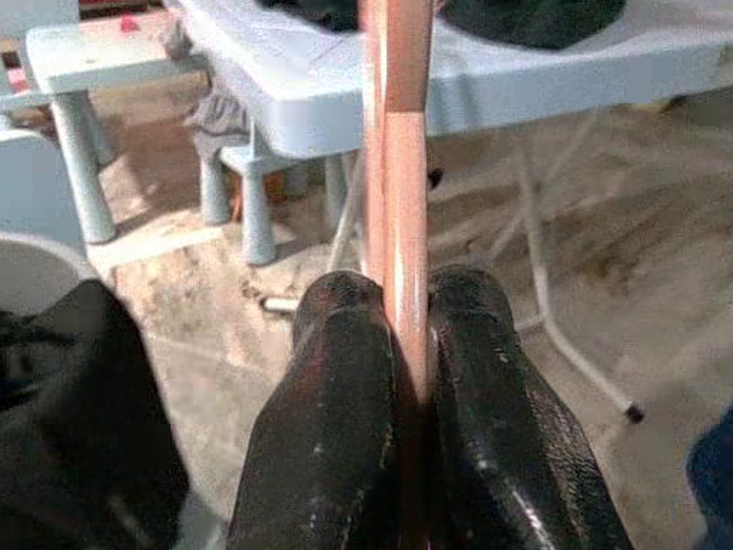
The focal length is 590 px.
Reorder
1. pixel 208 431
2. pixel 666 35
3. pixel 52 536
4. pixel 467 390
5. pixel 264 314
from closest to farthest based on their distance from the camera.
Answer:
pixel 467 390, pixel 52 536, pixel 666 35, pixel 208 431, pixel 264 314

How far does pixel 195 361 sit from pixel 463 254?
710 mm

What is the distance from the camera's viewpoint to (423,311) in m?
0.082

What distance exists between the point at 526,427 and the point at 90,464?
0.402m

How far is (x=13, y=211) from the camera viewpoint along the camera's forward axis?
0.594m

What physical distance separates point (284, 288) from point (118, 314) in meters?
0.918

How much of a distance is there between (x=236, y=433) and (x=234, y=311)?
1.104 feet

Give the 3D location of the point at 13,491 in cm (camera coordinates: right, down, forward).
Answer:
(-20.9, 12.8, 33.9)

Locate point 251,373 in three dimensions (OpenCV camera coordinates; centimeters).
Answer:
(-23.3, 19.8, 117.0)

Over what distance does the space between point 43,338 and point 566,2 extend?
1.562 feet

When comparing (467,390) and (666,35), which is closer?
(467,390)

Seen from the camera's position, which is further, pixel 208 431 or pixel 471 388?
pixel 208 431

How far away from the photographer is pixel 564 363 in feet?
3.928

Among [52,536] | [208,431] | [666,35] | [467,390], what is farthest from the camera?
[208,431]

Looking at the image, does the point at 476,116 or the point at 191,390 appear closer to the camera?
the point at 476,116

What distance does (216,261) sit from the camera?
57.40 inches

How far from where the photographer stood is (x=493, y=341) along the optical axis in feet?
0.237

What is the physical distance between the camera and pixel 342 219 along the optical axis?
0.888m

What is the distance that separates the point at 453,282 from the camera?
0.287ft

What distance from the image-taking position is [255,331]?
4.152 feet

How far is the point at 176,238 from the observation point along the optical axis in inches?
60.50

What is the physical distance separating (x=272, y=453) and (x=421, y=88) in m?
0.060

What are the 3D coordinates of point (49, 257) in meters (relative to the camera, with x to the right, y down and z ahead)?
(-0.283, -0.016, 0.510)
